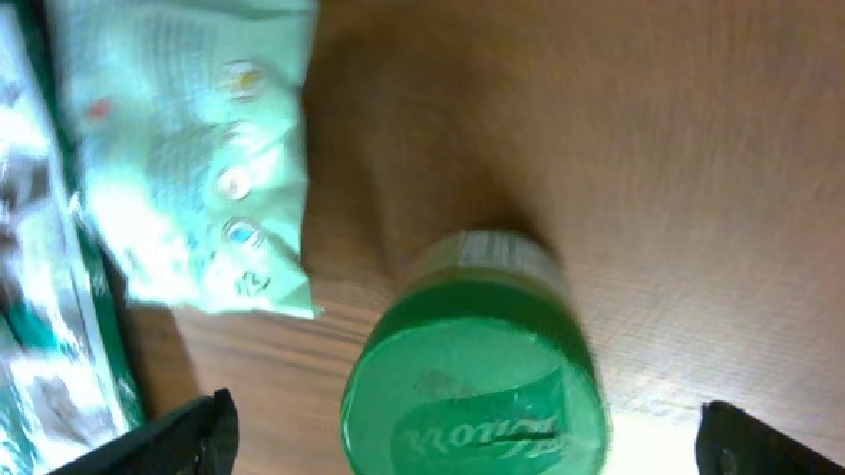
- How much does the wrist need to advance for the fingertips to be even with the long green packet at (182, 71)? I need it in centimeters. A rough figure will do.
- Estimated 7 cm.
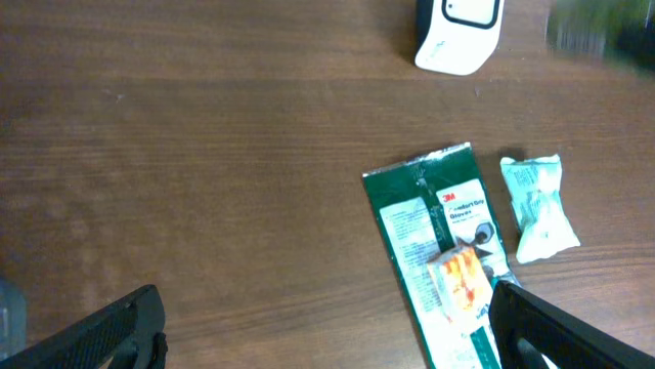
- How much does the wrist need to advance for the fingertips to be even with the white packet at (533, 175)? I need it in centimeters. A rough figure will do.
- Estimated 28 cm.
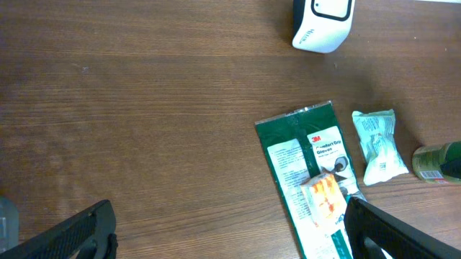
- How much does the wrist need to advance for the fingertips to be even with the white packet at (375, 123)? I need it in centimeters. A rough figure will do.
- Estimated 28 cm.
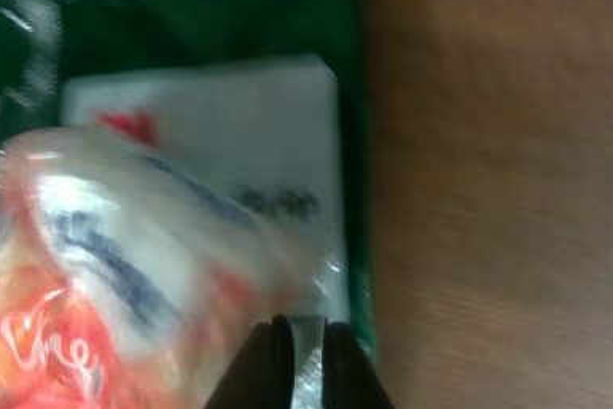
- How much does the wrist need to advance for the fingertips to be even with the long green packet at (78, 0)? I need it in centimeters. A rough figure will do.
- Estimated 6 cm.
